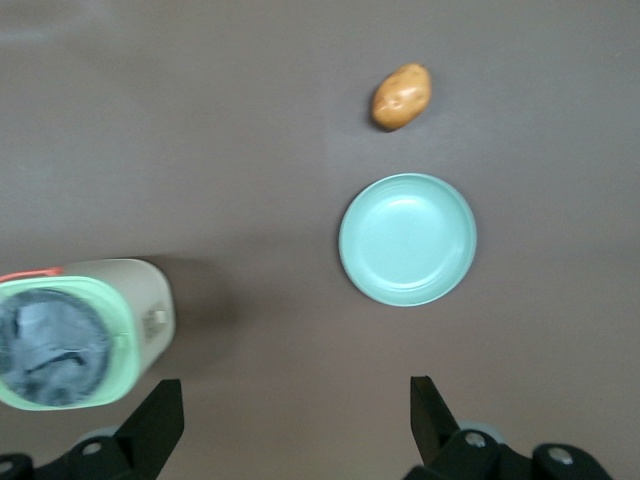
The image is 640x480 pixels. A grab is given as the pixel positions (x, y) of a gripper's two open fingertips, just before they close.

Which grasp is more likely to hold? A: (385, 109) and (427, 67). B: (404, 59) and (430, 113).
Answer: B

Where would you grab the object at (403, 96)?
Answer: [[381, 74], [418, 124]]

